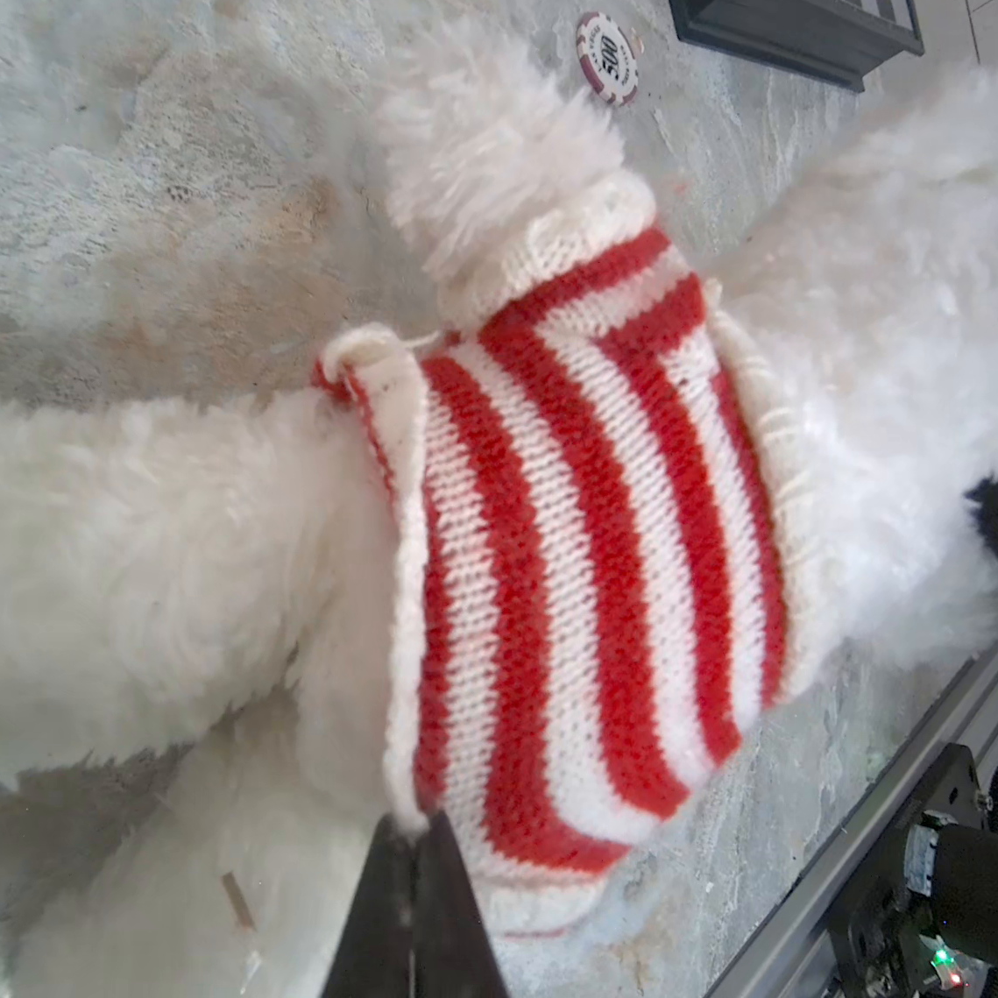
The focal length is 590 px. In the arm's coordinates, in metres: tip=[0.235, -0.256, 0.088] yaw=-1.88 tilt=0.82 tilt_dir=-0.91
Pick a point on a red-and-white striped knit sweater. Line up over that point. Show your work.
Red-and-white striped knit sweater: pixel (600, 609)
Spot straight below the gripper: (252, 752)
Offset right in the picture ≈ 0.020 m
Offset up in the picture ≈ 0.035 m
Picture right, in the arm's axes = (cos(yaw), sin(yaw)) = (cos(-1.88), sin(-1.88)) = (-0.304, -0.953)
Picture up, in the arm's axes = (-sin(yaw), cos(yaw)) = (0.953, -0.304)
Move = offset right × picture right + offset up × picture up = 0.020 × (-0.304, -0.953) + 0.035 × (0.953, -0.304) = (0.027, -0.030) m
Target = tip + move = (0.235, -0.256) + (0.027, -0.030) = (0.262, -0.286) m
Length of the move = √(0.027² + (-0.030)²) = 0.040 m
Lined up before the move (within 0.02 m)? 0.040 ≥ 0.02, so no
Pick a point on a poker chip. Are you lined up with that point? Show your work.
Poker chip: pixel (600, 43)
Spot straight below the gripper: (252, 752)
Offset right in the picture ≈ 0.148 m
Offset up in the picture ≈ 0.283 m
Picture right, in the arm's axes = (cos(yaw), sin(yaw)) = (cos(-1.88), sin(-1.88)) = (-0.304, -0.953)
Picture up, in the arm's axes = (-sin(yaw), cos(yaw)) = (0.953, -0.304)
Move = offset right × picture right + offset up × picture up = 0.148 × (-0.304, -0.953) + 0.283 × (0.953, -0.304) = (0.225, -0.227) m
Target = tip + move = (0.235, -0.256) + (0.225, -0.227) = (0.460, -0.483) m
Length of the move = √(0.225² + (-0.227)²) = 0.320 m
Lined up (within 0.02 m)? 0.320 ≥ 0.02, so no
